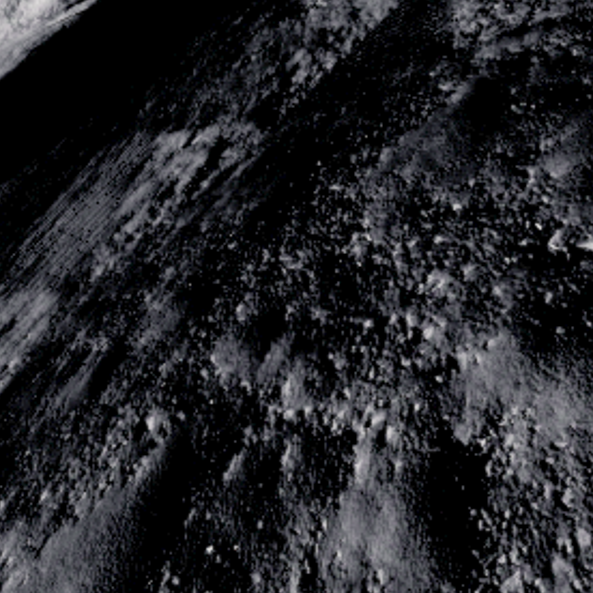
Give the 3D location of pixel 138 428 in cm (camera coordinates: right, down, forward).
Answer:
(-106, 85, 538)

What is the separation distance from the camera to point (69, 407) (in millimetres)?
6516

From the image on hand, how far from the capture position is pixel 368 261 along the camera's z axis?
512 cm

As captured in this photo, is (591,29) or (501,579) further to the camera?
(591,29)

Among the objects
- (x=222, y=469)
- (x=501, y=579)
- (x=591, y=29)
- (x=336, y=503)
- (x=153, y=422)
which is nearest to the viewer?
(x=501, y=579)

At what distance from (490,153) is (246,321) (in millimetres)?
2314

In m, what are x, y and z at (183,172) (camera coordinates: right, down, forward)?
(-1.78, -2.08, 11.34)

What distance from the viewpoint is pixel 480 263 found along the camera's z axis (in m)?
4.28

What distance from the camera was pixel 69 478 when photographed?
17.8 feet

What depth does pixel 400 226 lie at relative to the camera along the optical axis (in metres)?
5.20

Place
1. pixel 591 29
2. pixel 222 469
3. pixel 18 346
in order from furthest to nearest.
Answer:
pixel 18 346
pixel 591 29
pixel 222 469

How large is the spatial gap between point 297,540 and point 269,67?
1100 centimetres

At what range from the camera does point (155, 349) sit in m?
6.24

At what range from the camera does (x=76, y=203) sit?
13992 mm

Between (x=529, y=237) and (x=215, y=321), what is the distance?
2.75 metres

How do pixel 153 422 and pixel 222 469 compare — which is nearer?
pixel 222 469

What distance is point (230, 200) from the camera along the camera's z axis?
8.72 m

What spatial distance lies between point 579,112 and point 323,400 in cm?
281

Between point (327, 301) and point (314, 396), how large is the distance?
34.3 inches

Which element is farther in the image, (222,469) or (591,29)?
(591,29)

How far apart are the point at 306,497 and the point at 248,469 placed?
0.56m

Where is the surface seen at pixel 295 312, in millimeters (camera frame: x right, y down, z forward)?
(24, 70, 5217)

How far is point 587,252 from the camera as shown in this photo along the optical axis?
12.3 feet
